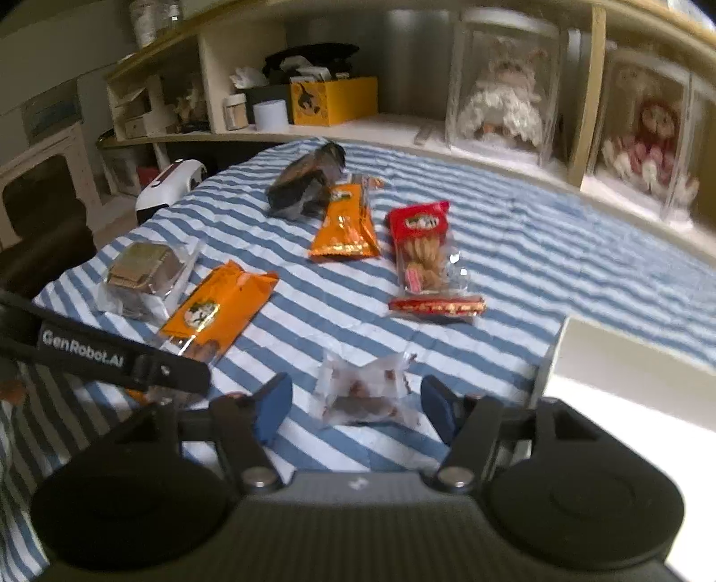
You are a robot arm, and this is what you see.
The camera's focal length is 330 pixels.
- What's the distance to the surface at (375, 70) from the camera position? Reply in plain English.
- It's roughly 65.3 centimeters from the lens.
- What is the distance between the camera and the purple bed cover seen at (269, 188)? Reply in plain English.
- I can't spot any purple bed cover.
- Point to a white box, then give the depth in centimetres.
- (626, 371), 15.8 centimeters
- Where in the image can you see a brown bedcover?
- I can't answer that: there isn't a brown bedcover in the photo.
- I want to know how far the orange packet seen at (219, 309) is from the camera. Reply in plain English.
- I'd say 20.3 centimeters.
